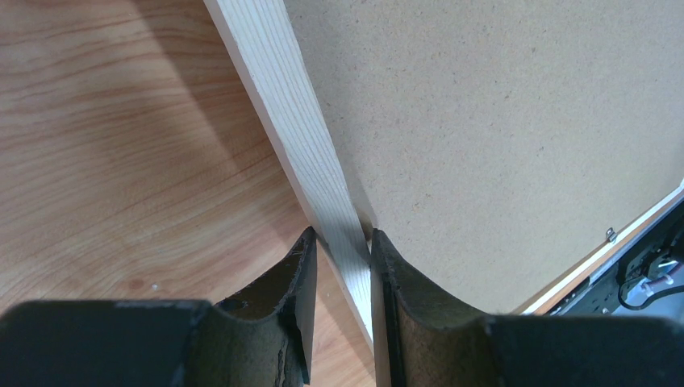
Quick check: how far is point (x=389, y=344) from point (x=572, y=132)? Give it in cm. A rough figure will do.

around 19 cm

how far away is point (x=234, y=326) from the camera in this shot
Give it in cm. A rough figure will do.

around 4 cm

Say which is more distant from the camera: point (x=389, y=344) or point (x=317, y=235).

point (x=317, y=235)

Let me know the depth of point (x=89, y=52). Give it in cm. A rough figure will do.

around 11 cm

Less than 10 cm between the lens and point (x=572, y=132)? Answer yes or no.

no

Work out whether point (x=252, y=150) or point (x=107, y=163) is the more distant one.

point (x=252, y=150)

